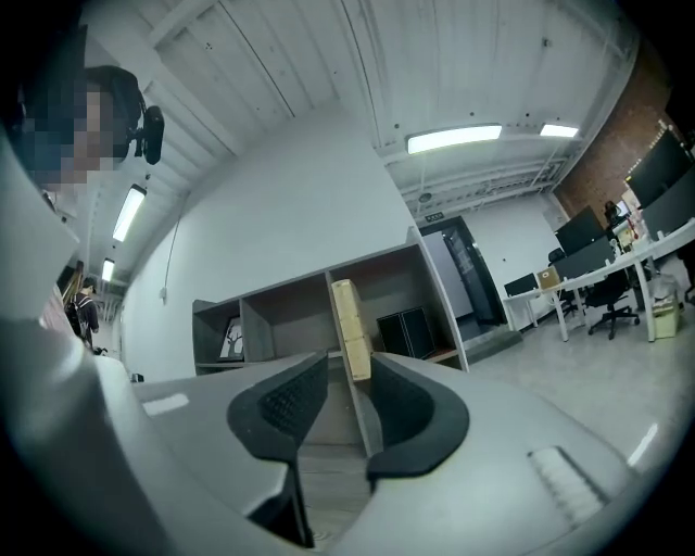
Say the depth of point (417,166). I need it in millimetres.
Depth: 1901 mm.
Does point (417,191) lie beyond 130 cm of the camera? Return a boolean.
True
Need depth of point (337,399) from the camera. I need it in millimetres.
It's roughly 449 mm from the lens.
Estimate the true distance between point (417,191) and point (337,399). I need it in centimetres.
It's about 264.1 cm.
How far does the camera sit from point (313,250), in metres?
It's 0.629 m away.
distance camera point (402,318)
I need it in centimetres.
I'd estimate 34.4 cm.
